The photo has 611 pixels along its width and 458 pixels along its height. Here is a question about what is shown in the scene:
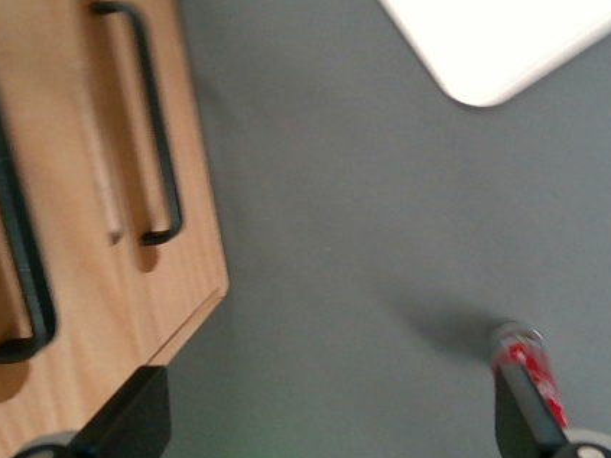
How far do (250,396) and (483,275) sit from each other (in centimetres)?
28.3

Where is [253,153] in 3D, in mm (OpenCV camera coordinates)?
(-47, -71, 524)

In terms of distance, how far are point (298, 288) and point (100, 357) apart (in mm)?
230

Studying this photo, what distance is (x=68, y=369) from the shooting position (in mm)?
336

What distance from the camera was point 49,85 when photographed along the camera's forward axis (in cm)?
33.2

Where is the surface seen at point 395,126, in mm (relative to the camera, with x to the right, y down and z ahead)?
(79, -91, 481)

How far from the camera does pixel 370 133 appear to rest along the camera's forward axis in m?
0.489

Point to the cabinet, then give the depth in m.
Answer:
(36, 127), 0.320 m

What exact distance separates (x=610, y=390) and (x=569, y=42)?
1.083ft

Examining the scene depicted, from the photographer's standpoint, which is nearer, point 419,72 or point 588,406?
point 419,72

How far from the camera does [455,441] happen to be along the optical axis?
576mm

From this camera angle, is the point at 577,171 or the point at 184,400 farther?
the point at 184,400

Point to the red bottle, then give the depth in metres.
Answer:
(517,350), 0.491 metres

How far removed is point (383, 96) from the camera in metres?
0.474

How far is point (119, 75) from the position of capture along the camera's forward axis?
39.7cm

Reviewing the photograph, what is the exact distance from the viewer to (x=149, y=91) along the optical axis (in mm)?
384

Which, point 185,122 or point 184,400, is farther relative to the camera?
point 184,400

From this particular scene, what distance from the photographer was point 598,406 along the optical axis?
1.721 ft

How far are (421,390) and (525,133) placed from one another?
277mm
